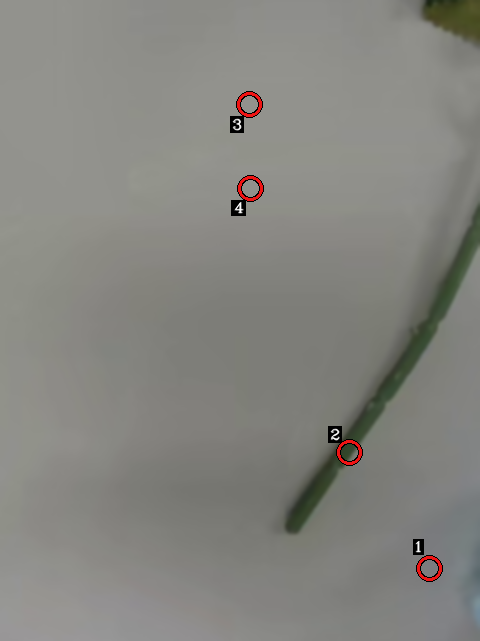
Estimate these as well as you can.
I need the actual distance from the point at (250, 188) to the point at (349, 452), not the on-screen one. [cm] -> roughly 10.5 centimetres
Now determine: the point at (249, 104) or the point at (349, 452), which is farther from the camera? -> the point at (349, 452)
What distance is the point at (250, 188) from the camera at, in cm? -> roughly 19.8 centimetres
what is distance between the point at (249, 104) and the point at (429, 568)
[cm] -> roughly 20.4 centimetres
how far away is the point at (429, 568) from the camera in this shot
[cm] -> roughly 27.7 centimetres
